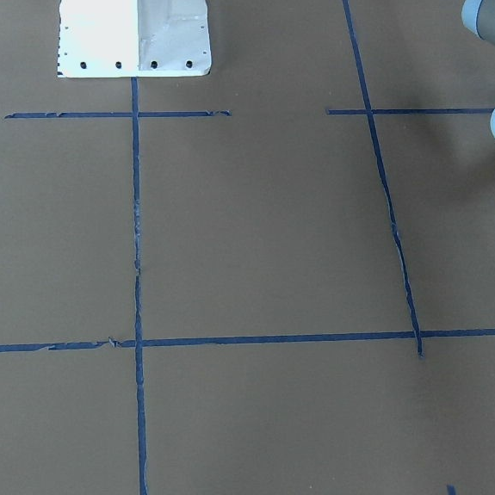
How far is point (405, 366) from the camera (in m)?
0.844
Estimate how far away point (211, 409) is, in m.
0.803
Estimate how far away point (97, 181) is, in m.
0.942
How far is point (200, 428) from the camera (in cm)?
78.8
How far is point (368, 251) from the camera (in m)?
0.916
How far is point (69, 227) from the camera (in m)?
0.905
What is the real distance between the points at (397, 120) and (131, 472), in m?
0.717
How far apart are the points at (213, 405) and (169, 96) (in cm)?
52.5
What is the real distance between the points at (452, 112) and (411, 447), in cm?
58.1
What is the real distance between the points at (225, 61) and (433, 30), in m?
0.402
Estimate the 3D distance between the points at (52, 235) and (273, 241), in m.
0.335
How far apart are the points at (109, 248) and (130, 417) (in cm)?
25.3
